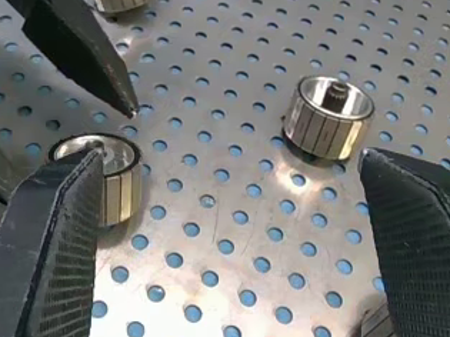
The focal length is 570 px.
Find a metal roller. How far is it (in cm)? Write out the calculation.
Position in the image: (326, 122)
Opposite edges: (313, 155), (343, 81)
Apparent size = √((343 − 313)² + (155 − 81)²) = 80 px
Actual size ≈ 3.5 cm
Depth = focal length × actual size ÷ apparent size = 570 × 3.5 ÷ 80 = 24.9 cm
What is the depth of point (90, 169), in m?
0.094
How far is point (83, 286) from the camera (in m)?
0.084
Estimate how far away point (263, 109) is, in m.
0.269
